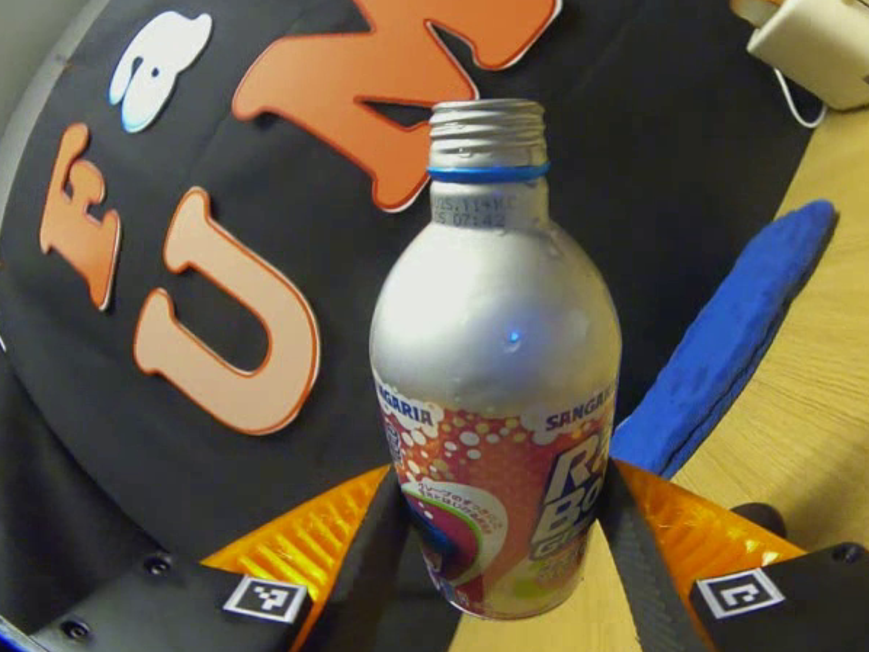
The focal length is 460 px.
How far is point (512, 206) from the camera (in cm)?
8.9
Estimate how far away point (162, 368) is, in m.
0.581
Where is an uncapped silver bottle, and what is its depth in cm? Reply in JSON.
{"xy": [493, 352], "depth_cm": 8.5}
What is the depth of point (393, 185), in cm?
53.1
